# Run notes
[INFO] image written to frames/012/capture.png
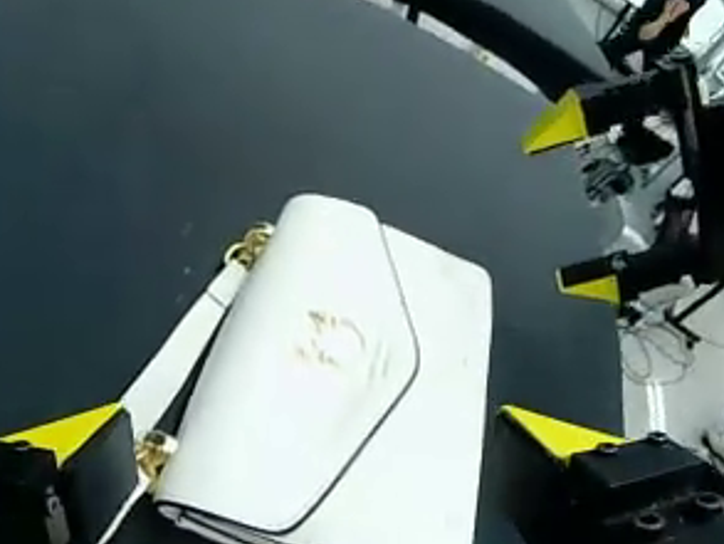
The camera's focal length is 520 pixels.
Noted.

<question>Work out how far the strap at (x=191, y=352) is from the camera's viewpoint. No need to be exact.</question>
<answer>27 cm.</answer>
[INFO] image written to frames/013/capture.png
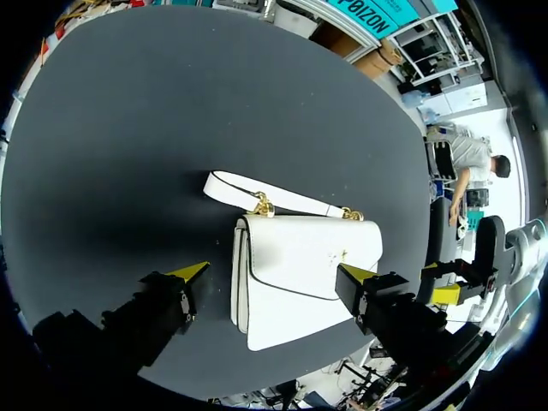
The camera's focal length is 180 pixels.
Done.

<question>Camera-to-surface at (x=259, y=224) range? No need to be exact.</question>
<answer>16 cm.</answer>
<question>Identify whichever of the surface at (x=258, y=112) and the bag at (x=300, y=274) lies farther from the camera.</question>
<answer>The surface at (x=258, y=112).</answer>
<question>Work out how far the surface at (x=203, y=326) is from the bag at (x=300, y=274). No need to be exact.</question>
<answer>14 cm.</answer>
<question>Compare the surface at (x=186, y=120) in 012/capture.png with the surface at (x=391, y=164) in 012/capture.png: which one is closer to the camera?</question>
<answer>The surface at (x=186, y=120) in 012/capture.png.</answer>
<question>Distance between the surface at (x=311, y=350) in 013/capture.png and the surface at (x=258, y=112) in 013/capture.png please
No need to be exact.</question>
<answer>39 cm.</answer>
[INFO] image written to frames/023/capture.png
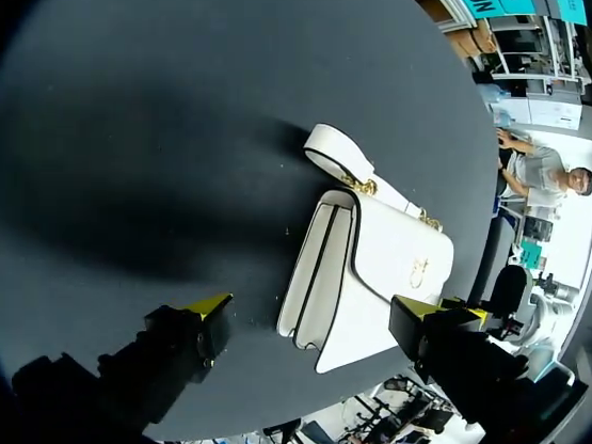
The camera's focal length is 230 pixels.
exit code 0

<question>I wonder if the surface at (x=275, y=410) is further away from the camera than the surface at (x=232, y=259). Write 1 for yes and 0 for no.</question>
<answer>1</answer>
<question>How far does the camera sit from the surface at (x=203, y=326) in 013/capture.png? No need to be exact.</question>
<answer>17 cm.</answer>
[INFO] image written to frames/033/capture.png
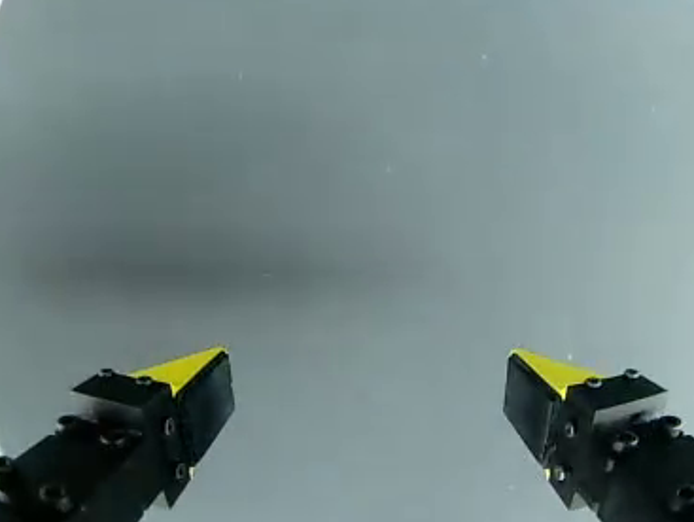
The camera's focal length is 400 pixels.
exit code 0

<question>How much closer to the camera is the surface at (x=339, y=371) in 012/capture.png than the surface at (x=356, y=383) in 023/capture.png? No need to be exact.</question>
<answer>5 cm.</answer>
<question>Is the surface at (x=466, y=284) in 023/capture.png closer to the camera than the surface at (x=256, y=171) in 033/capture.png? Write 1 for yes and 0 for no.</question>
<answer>0</answer>
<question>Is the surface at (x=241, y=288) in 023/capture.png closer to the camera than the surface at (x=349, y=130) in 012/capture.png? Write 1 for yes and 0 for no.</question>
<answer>1</answer>
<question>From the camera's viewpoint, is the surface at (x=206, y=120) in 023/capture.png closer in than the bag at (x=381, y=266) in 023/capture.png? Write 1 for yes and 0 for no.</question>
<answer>1</answer>
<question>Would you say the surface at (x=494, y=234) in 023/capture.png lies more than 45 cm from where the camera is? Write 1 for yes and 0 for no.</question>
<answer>1</answer>
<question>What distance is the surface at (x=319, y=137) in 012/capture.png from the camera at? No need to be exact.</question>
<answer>44 cm.</answer>
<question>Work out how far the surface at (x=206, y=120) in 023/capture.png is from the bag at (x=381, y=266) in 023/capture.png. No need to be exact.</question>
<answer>16 cm.</answer>
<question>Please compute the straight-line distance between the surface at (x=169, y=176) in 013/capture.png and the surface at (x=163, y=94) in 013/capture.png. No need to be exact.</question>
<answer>11 cm.</answer>
